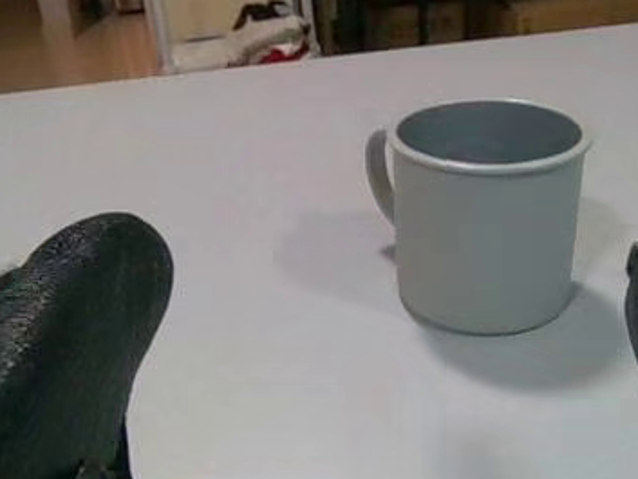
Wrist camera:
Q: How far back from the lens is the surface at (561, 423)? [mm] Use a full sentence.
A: The surface at (561, 423) has a depth from the camera of 274 mm.
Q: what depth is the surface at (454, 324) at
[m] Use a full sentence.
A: From the viewpoint of this photo, the surface at (454, 324) is 0.32 m away.
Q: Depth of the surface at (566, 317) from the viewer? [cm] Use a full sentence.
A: The z-distance from the camera to the surface at (566, 317) is 33 cm.
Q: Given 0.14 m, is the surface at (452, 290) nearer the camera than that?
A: No.
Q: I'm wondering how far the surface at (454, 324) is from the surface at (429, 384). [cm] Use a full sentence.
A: As the crow flies, the surface at (429, 384) to the surface at (454, 324) is 3 cm.
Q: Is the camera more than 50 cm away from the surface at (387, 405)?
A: No.
